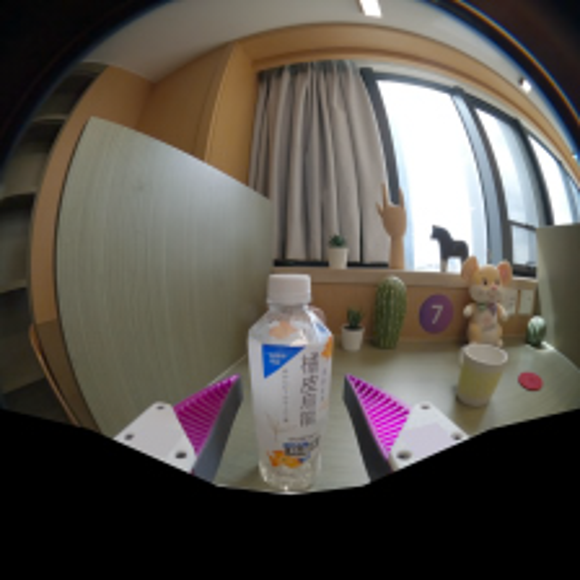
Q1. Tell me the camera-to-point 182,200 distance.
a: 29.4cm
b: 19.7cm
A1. a

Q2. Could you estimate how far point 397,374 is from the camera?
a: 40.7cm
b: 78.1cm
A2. a

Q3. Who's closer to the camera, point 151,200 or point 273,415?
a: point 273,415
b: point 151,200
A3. a

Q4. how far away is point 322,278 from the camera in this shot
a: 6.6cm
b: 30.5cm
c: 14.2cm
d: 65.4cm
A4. d

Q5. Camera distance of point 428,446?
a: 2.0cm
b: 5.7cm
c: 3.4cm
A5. b

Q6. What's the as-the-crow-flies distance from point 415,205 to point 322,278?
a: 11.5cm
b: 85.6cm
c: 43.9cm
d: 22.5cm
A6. b

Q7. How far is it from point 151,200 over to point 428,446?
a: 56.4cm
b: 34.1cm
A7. b

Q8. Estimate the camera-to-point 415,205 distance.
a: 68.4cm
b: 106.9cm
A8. b

